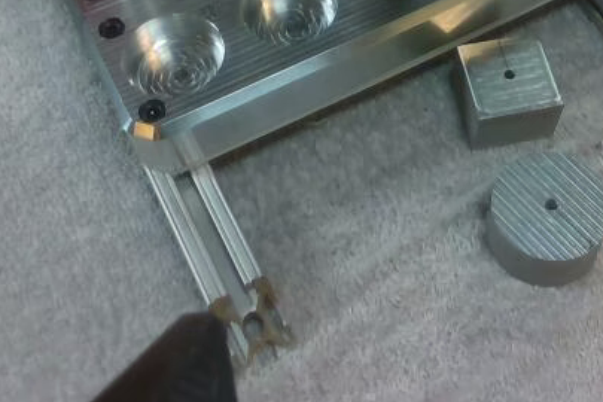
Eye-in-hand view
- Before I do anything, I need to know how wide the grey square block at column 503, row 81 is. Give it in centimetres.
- approximately 4.3 centimetres
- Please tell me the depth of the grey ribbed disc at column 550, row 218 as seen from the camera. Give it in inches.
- approximately 14.4 inches
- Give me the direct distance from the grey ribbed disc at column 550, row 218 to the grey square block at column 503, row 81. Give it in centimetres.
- approximately 6.6 centimetres
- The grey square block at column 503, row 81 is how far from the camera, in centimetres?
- approximately 39.8 centimetres
